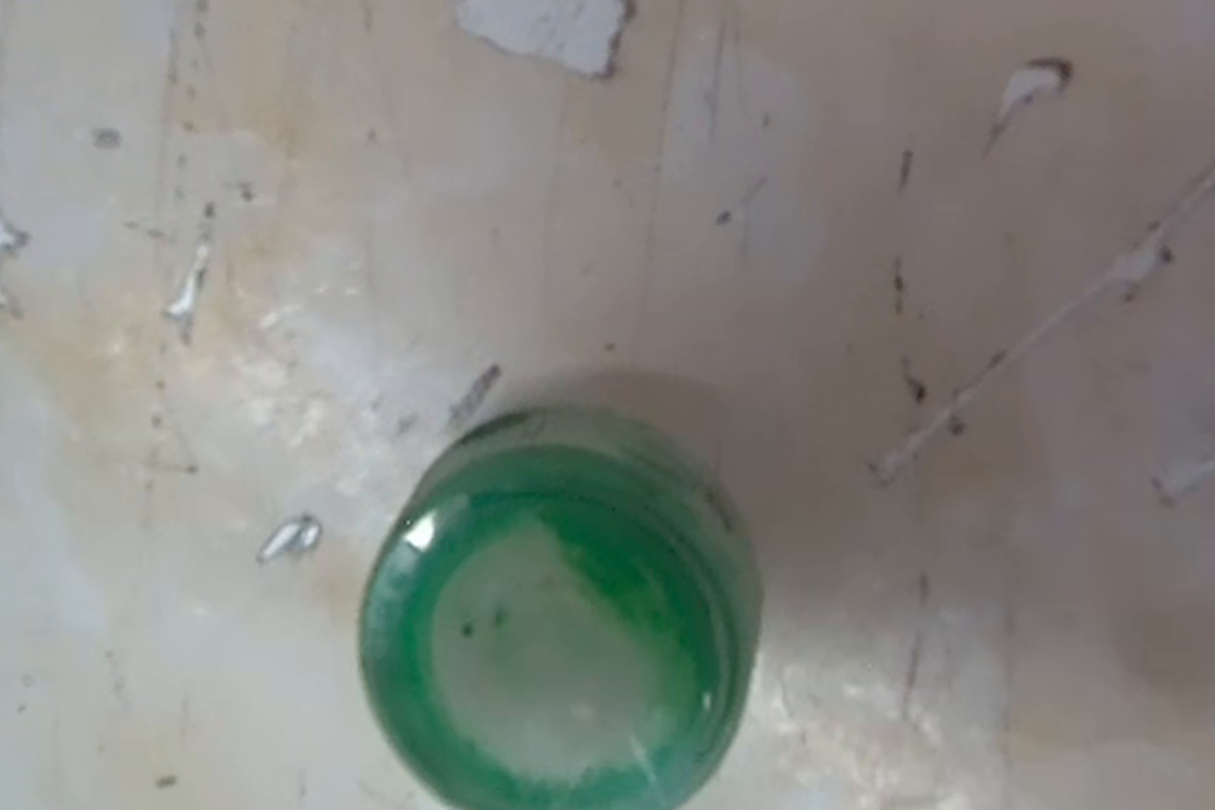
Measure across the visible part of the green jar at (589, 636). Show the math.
Real span ≈ 3.2 cm
Endpoints: (389, 536), (740, 712)
Span in the image = √((740 - 389)² + (712 - 536)²) = 393 px
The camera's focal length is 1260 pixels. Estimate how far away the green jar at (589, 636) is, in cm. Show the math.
Depth = focal length × real span / span in the image = 1260 × 3.2 / 393 = 10.3 cm
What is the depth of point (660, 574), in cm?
10.3
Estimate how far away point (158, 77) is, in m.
0.108
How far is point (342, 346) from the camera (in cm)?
11.2
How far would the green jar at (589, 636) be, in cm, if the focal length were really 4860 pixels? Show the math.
Depth = focal length × real span / span in the image = 4860 × 3.2 / 393 = 39.6 cm
